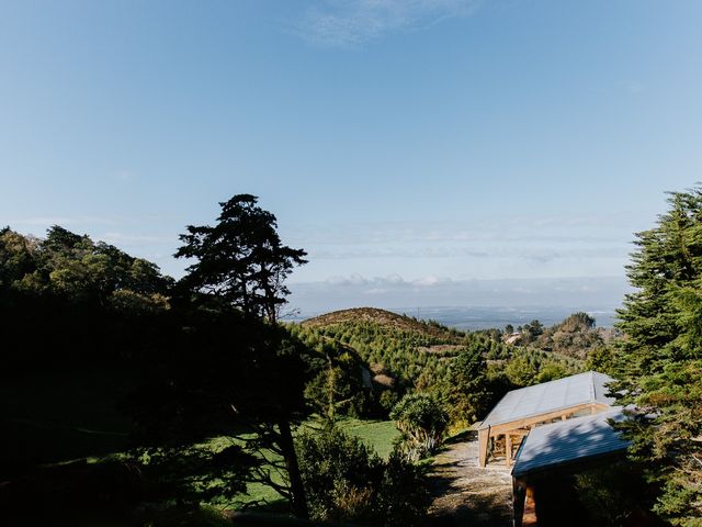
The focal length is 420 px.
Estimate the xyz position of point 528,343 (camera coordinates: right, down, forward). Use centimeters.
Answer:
(3344, 1501, 7881)

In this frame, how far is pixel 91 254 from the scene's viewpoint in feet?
145

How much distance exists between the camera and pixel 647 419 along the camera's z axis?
9812mm

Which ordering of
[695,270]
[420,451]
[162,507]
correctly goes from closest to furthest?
[162,507] → [695,270] → [420,451]

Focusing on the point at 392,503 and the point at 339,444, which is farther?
the point at 339,444

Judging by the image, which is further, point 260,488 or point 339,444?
point 260,488

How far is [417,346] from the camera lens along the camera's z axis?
5028 cm

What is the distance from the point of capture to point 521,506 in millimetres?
11281

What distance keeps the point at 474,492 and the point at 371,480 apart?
12.0ft

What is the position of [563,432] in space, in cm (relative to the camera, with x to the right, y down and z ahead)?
(674, 535, 1327)

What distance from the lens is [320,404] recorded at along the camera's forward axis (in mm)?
27312

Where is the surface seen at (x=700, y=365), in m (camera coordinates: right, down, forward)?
(6.40, 1.86, 7.65)

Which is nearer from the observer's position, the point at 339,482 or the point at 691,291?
the point at 691,291

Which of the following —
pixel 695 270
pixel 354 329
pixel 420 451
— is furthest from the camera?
pixel 354 329

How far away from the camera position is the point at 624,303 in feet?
48.0

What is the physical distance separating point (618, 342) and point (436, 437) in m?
12.2

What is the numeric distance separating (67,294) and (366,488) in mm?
30807

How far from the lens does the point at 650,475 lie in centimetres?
831

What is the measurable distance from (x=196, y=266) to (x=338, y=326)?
46.5 metres

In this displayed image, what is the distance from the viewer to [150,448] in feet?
31.8

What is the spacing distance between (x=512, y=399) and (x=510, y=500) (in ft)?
30.7

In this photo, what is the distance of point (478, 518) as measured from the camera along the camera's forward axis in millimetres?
12039

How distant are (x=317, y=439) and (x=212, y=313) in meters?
7.93
